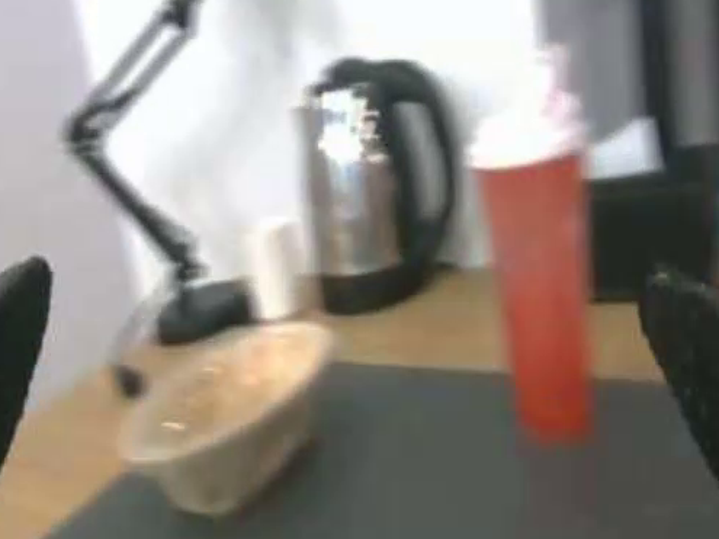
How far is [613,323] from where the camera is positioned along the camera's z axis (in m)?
0.727

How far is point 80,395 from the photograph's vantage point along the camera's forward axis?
893mm

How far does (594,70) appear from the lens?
3.102ft

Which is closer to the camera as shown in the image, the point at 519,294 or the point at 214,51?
the point at 519,294

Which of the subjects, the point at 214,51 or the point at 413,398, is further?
the point at 214,51

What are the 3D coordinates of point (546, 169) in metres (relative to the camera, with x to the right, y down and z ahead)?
(0.129, -0.052, 0.509)

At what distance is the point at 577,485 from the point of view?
1.690ft

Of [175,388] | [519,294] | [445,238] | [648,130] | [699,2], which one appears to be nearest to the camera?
[519,294]

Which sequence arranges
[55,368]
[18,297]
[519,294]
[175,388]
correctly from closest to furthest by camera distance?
[18,297], [519,294], [175,388], [55,368]

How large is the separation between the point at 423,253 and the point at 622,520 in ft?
1.574

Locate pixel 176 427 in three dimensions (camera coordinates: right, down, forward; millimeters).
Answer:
(-164, 106, 617)

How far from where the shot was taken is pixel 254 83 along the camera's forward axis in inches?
43.77

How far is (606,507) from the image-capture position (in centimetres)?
48.7

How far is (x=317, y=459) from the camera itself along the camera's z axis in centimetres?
62.2

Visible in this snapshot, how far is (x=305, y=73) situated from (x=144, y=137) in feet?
1.294

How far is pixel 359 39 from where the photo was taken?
992mm

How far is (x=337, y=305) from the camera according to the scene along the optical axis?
0.932 m

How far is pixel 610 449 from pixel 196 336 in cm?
59.5

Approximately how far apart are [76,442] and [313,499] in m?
0.345

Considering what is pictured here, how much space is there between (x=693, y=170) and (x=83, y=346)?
106.4 cm

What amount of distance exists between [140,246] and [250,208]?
0.312 m

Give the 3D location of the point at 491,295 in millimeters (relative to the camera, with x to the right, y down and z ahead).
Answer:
(158, 24, 877)
